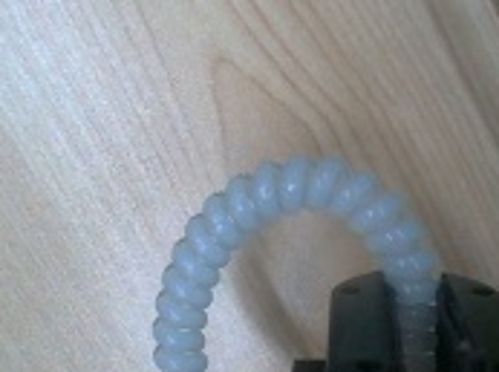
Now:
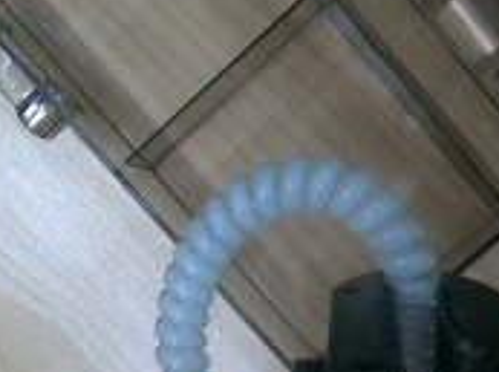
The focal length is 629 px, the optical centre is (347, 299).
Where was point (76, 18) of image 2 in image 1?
out of view
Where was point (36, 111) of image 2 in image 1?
out of view
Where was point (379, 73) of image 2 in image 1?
out of view
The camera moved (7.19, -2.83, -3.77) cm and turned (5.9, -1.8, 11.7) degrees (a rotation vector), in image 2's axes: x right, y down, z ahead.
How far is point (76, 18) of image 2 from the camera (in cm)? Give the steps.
Same point in image 1: out of view, so can't triangulate
Depth ~ 16.7 cm
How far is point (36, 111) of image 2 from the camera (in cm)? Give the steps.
Same point in image 1: out of view, so can't triangulate
Depth ~ 15.2 cm
